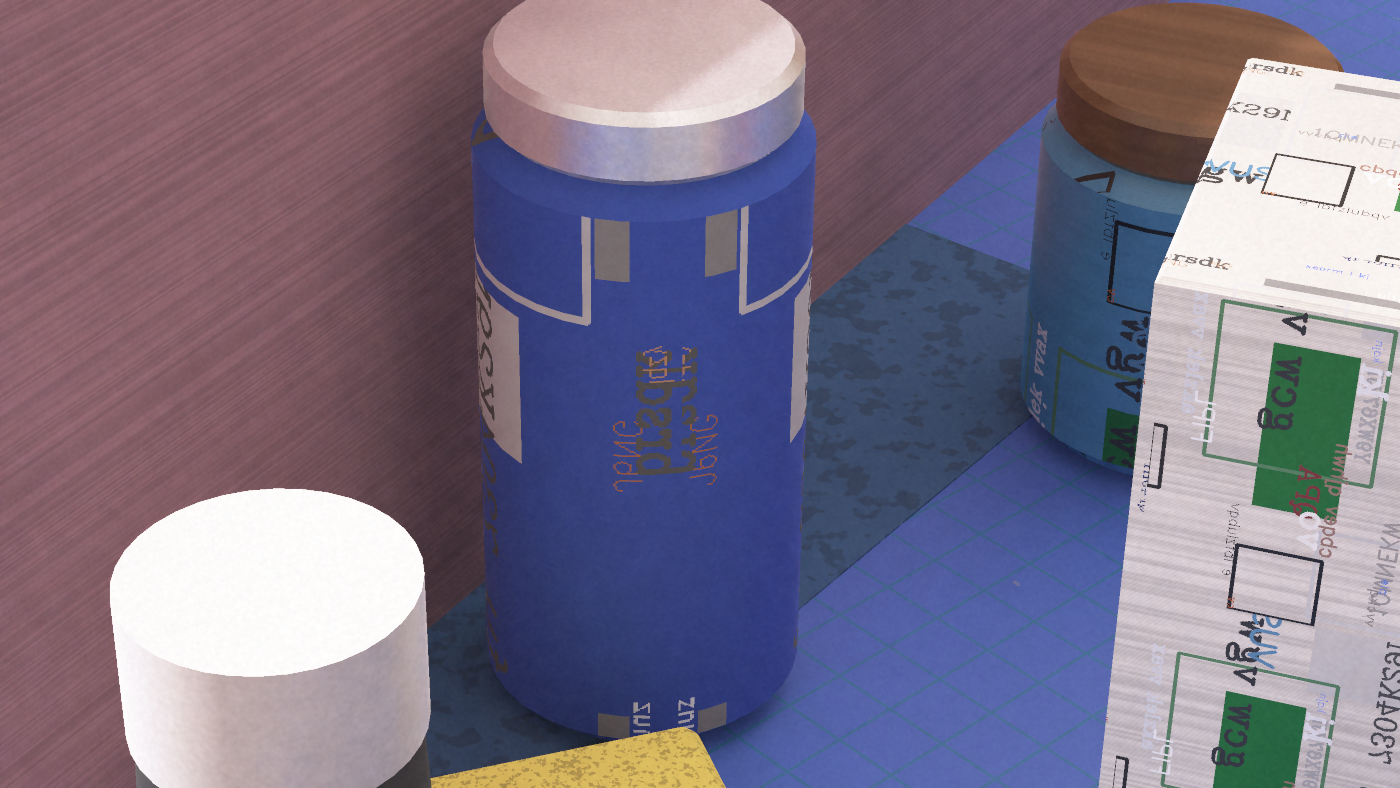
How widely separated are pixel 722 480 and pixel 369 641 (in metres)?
0.308

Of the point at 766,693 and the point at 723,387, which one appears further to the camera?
the point at 766,693

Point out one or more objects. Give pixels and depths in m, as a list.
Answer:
- jar (643,356): 0.571 m

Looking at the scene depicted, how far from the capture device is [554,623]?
61.2cm

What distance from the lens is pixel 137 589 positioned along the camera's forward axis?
29.2cm

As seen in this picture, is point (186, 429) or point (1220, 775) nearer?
point (1220, 775)

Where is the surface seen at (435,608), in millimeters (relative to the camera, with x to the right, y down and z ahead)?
(-57, 46, 662)

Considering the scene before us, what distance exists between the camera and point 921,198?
81.3cm

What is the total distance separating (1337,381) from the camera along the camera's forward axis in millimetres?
389

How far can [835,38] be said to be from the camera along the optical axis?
2.429 feet

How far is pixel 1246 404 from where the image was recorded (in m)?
0.395

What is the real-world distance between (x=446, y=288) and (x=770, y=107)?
9.8cm

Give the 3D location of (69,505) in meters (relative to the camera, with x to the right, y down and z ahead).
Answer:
(-0.111, 0.020, 0.541)

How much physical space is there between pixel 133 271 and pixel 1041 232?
24.2cm

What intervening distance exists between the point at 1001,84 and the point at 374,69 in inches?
11.59

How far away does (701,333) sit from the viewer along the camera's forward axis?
1.873 feet

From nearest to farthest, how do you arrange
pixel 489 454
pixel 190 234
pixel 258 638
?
1. pixel 258 638
2. pixel 190 234
3. pixel 489 454

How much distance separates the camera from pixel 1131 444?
27.63 inches
